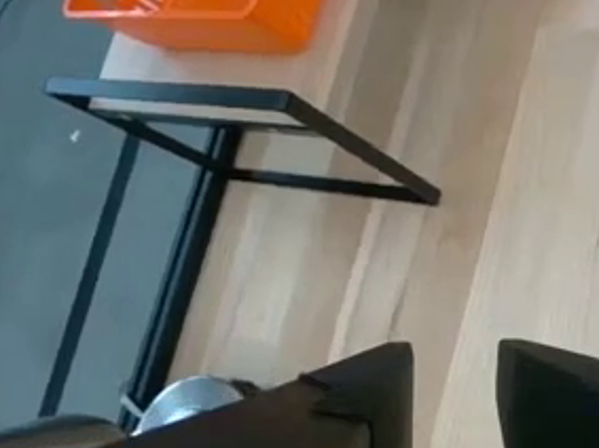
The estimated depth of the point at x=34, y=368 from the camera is 201 centimeters.
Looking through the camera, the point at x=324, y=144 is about 54 centimeters away.
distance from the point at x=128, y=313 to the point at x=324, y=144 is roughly 143 centimeters
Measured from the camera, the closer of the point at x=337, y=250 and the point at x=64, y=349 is the point at x=337, y=250.
